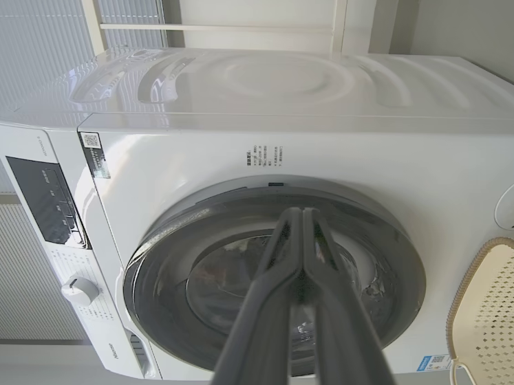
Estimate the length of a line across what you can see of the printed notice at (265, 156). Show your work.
Physical span ≈ 4.6 cm
Opposite edges: (245, 156), (283, 156)
Apparent span = 283 - 245 = 38 px
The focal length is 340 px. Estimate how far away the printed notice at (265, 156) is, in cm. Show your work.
Depth = focal length × physical span / apparent span = 340 × 4.6 / 38 = 41.2 cm
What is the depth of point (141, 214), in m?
0.449
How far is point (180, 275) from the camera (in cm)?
49.0
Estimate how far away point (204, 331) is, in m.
0.573
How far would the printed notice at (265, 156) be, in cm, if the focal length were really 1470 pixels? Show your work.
Depth = focal length × physical span / apparent span = 1470 × 4.6 / 38 = 177.9 cm
